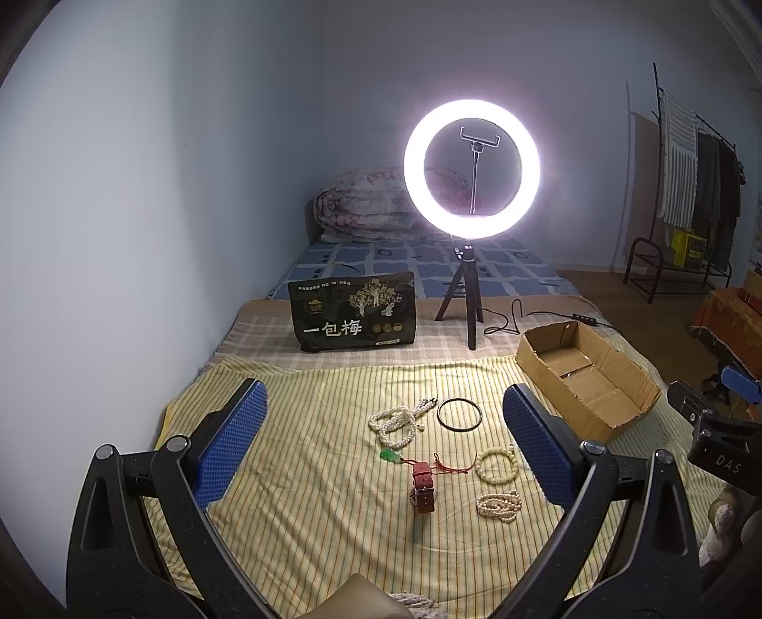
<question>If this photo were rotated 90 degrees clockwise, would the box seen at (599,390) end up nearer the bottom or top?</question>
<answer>bottom</answer>
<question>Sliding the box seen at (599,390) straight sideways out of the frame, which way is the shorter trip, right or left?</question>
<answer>right</answer>
